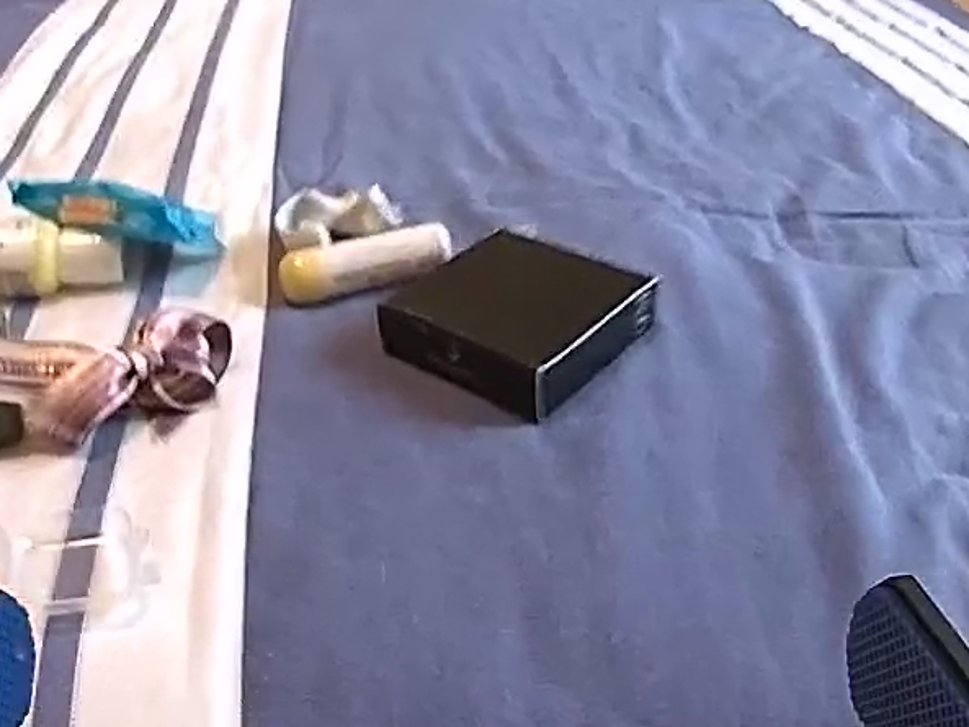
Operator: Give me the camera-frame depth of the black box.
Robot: 0.337 m.
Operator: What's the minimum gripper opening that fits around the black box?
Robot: 0.077 m.
